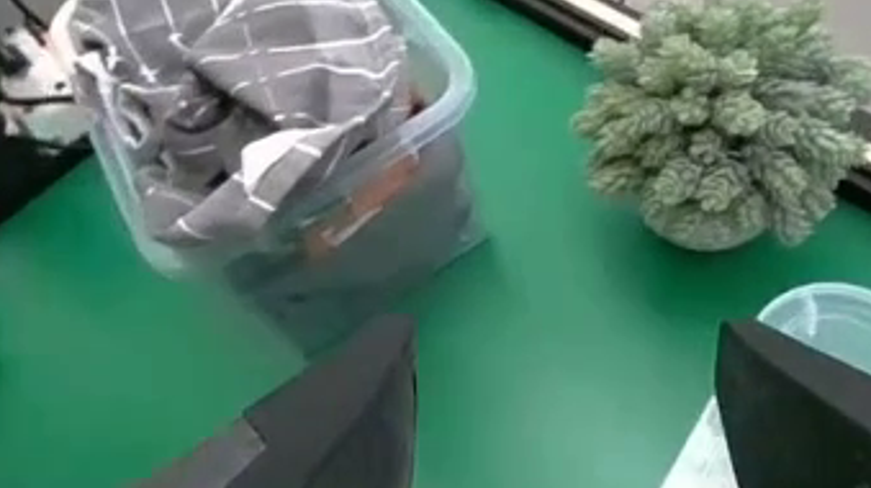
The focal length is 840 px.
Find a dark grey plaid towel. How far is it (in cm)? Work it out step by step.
Position in the image: (242, 50)
Opposite edges: (117, 133), (377, 3)
Span in the image = √((377 − 117)² + (133 − 3)²) = 291 px
Actual span ≈ 16.1 cm
Depth = focal length × actual span ÷ span in the image = 840 × 16.1 ÷ 291 = 46.5 cm
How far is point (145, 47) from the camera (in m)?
0.499
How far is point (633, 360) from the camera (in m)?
0.478
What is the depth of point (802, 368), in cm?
8.7
